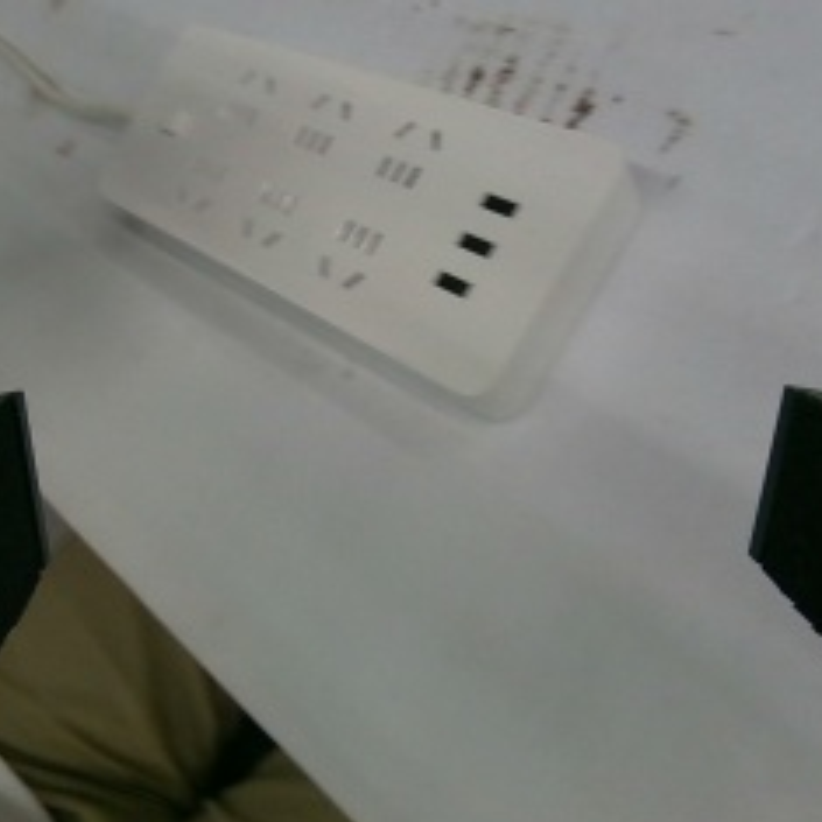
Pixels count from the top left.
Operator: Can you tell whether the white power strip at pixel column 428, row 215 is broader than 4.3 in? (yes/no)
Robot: no
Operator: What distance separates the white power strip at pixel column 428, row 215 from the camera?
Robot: 9.6 in
